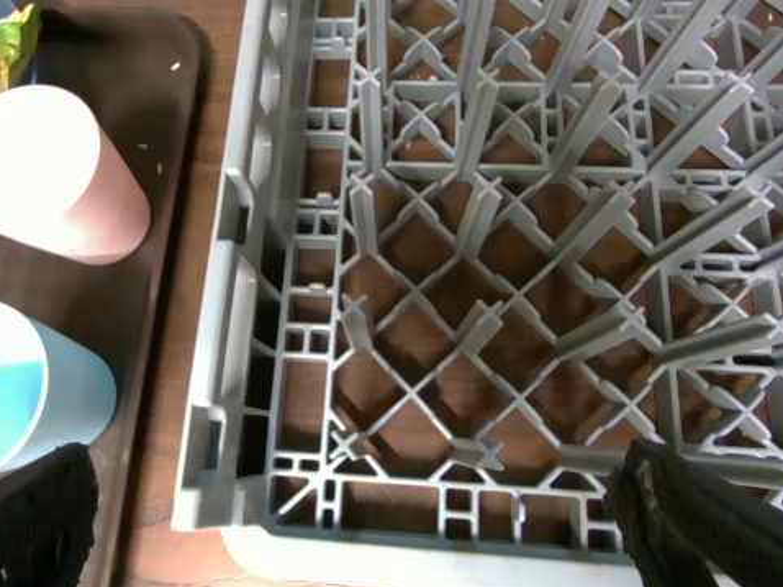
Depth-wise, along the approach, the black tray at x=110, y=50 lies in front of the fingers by 328mm.
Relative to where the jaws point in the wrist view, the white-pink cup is 10mm up.
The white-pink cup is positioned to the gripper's left.
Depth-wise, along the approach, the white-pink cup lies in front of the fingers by 197mm.
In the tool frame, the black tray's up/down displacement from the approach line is 72mm up.
